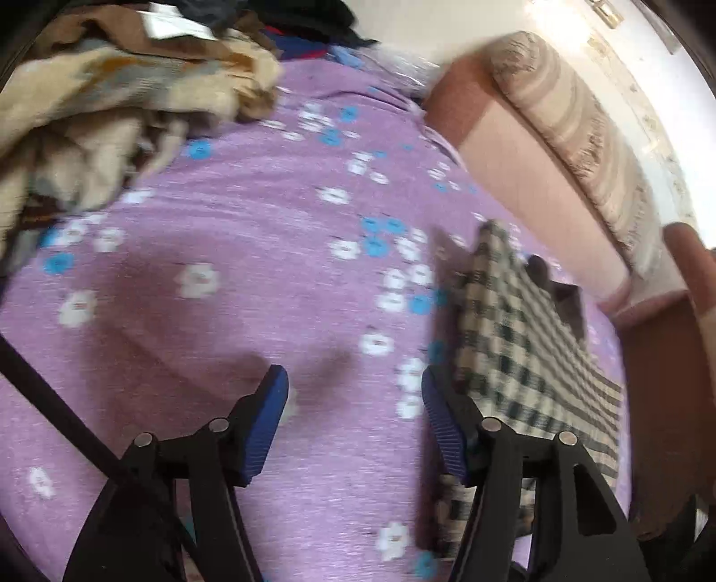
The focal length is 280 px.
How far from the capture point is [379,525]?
12.8cm

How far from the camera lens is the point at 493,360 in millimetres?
191

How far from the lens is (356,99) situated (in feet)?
1.06

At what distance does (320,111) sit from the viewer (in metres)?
0.29

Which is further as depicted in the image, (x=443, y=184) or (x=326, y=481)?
(x=443, y=184)

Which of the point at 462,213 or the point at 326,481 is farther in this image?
the point at 462,213

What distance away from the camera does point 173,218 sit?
154 mm

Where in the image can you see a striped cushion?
(573, 134)

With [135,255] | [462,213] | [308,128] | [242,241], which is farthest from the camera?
[462,213]

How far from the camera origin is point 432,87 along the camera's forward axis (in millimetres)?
433

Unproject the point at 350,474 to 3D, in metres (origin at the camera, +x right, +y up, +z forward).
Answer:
(-0.004, -0.103, 0.139)

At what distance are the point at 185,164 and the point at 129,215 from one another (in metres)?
0.07

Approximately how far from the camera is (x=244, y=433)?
70 mm

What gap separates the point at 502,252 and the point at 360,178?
166 mm

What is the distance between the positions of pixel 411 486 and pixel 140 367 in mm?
180

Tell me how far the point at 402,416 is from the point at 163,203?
22.9cm

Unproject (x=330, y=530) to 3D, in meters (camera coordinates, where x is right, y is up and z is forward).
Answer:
(-0.015, -0.132, 0.115)

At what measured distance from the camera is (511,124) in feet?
1.32
